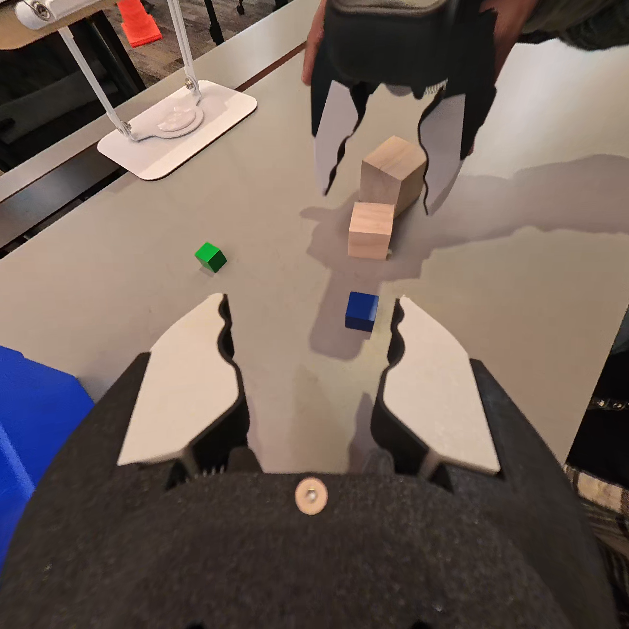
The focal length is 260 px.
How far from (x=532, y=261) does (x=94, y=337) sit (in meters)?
0.443

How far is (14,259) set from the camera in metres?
0.326

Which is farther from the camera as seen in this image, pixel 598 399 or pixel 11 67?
pixel 11 67

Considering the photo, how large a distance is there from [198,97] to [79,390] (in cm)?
47.6

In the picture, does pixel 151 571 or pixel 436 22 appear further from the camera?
pixel 436 22

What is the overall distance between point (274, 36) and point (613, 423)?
0.798 meters

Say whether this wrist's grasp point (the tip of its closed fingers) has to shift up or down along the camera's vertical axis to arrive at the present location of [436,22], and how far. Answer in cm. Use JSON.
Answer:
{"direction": "up", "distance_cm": 8.2}

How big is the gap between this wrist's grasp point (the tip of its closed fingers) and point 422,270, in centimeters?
16.8

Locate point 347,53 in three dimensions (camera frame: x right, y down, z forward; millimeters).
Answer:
(12, -96, 97)

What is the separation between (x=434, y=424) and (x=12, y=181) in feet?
2.073

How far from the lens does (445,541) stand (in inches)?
1.74

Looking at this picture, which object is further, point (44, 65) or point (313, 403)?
point (44, 65)

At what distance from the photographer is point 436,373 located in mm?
82

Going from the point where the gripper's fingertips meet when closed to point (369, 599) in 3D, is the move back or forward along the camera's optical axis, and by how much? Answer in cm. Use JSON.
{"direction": "back", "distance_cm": 10.5}

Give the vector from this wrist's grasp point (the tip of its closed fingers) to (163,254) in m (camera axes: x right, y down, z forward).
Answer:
(-0.175, -0.060, 0.164)

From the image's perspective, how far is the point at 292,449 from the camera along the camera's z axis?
0.678 ft

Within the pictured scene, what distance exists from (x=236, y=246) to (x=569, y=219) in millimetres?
357

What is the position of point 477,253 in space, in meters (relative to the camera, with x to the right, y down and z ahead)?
(0.166, -0.062, 0.268)

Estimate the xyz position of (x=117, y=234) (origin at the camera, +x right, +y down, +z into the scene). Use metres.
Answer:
(-0.246, -0.100, 0.329)

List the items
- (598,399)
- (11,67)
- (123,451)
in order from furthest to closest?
(11,67) > (598,399) > (123,451)

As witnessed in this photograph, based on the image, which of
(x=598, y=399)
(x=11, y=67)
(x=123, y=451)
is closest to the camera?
(x=123, y=451)

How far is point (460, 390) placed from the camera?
76mm

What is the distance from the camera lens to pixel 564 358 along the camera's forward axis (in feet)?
0.712

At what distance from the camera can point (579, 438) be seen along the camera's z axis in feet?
0.822

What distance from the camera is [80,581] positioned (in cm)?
3.9

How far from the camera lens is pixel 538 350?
8.73 inches

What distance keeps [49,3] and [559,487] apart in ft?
1.522
